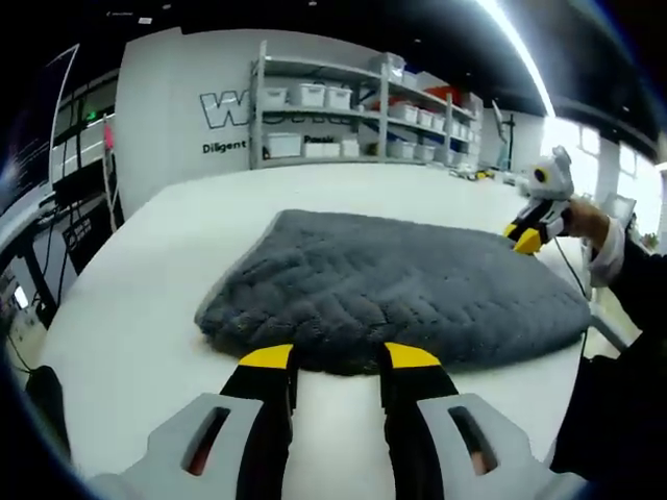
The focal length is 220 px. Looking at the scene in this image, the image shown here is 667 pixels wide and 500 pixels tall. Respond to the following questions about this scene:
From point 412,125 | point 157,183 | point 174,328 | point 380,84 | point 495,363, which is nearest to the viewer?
point 495,363

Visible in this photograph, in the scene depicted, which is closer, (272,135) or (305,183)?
(305,183)

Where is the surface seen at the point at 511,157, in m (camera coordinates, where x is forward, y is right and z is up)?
(1.526, 1.699, 0.900)

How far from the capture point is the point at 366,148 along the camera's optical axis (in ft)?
10.042

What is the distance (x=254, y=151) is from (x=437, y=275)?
8.579 feet

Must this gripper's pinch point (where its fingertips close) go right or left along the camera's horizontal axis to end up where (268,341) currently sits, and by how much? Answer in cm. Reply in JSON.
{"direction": "left", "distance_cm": 3.7}

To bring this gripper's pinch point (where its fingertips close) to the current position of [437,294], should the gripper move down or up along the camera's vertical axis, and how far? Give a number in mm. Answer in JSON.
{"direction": "up", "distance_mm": 22}

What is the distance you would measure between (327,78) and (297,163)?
1321 millimetres

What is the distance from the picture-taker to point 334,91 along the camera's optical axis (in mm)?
1912

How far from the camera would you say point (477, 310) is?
115 mm

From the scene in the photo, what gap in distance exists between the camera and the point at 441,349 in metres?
0.108

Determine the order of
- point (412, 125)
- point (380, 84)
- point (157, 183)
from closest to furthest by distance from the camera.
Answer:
point (157, 183) → point (380, 84) → point (412, 125)

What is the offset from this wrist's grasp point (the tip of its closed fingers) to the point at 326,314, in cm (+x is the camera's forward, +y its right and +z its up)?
(-0.5, -0.3, 1.5)

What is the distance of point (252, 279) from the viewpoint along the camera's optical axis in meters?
0.137

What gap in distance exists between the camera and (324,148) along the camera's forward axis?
2.480 m

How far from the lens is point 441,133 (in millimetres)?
2990

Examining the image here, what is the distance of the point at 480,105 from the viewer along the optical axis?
3.524 metres

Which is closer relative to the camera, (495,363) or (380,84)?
(495,363)

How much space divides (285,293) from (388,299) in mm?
62

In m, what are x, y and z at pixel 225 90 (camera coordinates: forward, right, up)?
(1.829, -1.301, 1.858)

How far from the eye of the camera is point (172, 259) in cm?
22.0

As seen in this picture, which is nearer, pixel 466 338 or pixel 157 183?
pixel 466 338

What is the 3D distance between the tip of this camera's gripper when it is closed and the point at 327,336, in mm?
13

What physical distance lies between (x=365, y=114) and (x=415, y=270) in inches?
102.78

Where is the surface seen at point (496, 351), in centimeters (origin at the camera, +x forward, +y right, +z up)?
(10.1, 9.9, -6.3)

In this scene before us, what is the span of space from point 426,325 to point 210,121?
279.5 cm

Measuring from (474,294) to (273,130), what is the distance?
2.845 metres
